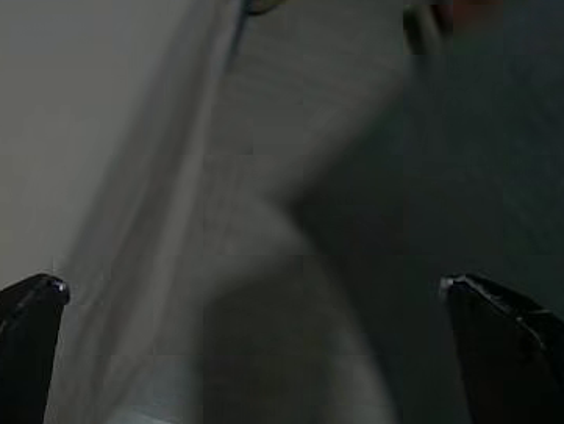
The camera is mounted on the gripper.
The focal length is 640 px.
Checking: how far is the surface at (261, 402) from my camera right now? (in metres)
0.840 m
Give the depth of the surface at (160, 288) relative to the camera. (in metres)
0.506 m
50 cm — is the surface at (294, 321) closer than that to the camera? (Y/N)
N
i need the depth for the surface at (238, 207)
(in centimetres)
96.6 cm
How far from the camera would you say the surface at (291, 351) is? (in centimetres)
87.7 cm
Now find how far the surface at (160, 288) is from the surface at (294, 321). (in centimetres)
41.8 cm
